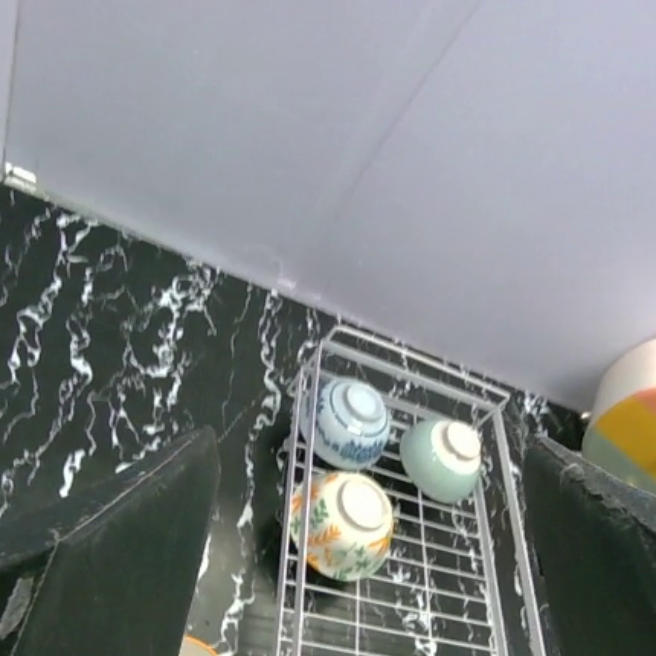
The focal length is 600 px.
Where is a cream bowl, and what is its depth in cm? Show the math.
Pixel: (351, 511)
Endpoints: (346, 581), (354, 473)
Apparent size = sqrt((354 - 346)^2 + (581 - 473)^2) = 108 px
Real size: about 10.6 cm
Distance from the camera = focal length * real size / apparent size = 600 * 10.6 / 108 = 58.9 cm
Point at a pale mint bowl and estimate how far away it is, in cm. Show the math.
Pixel: (440, 449)
Endpoints: (440, 420), (440, 502)
Apparent size = 502 - 420 = 82 px
Real size: about 9.9 cm
Distance from the camera = focal length * real size / apparent size = 600 * 9.9 / 82 = 72.4 cm
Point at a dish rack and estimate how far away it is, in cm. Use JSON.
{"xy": [398, 649], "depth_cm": 63.3}
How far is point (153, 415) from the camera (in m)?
0.649
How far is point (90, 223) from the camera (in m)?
0.765
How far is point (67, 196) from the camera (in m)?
0.771
